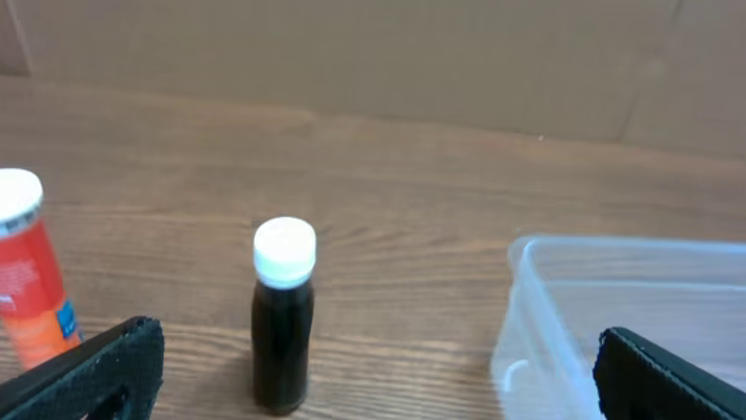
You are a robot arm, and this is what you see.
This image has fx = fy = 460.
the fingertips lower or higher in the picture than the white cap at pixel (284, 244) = lower
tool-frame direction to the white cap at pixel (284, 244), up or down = down
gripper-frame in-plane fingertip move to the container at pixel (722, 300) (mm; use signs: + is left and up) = -230, -130
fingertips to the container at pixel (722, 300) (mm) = 311
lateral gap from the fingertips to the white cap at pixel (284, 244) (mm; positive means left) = 44
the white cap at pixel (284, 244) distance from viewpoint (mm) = 216
